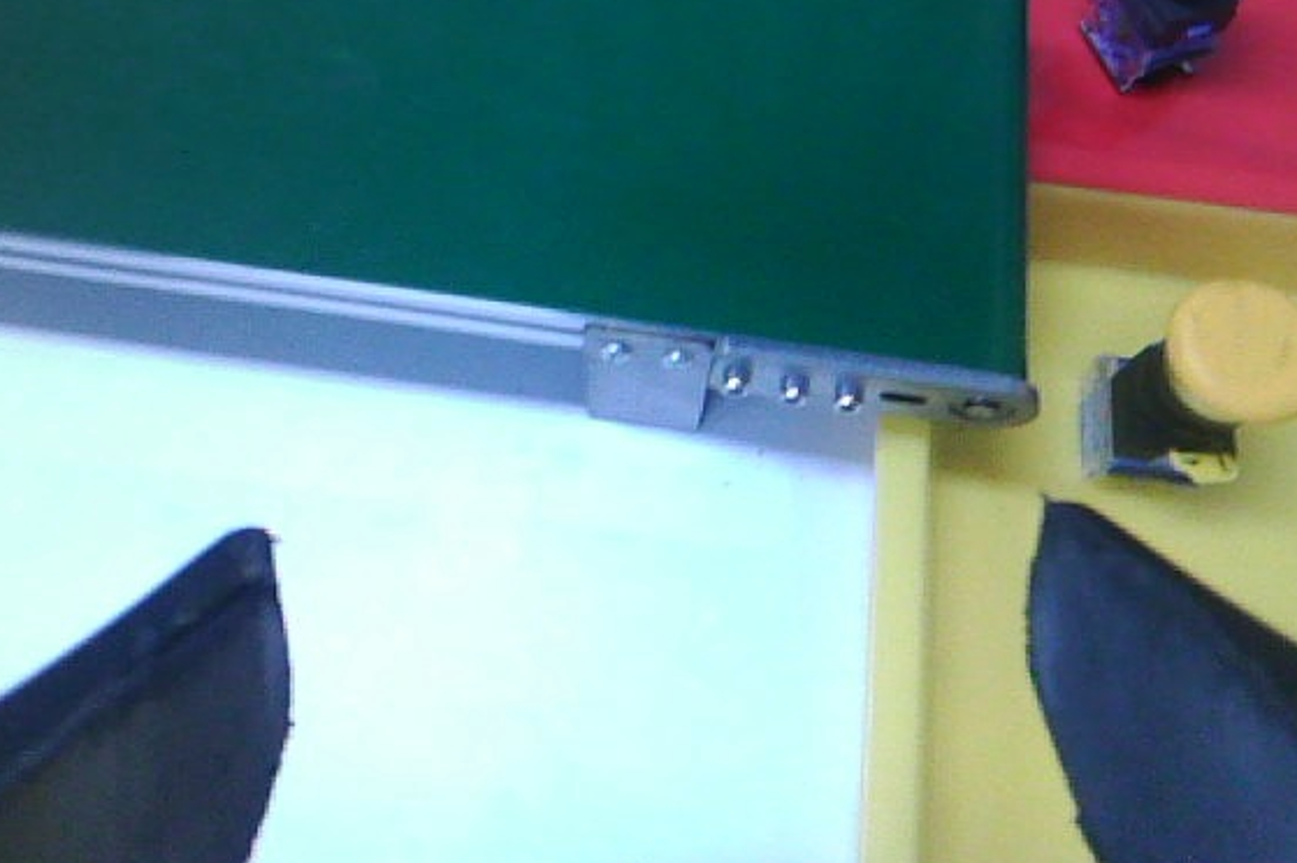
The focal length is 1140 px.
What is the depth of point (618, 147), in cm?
30.4
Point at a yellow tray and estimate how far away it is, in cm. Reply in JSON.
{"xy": [1295, 539], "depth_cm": 33.8}
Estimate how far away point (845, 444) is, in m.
0.346
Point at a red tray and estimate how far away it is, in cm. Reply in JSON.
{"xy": [1286, 119], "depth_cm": 39.7}
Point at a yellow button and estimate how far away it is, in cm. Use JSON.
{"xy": [1244, 353], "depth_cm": 28.1}
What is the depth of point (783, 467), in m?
0.342
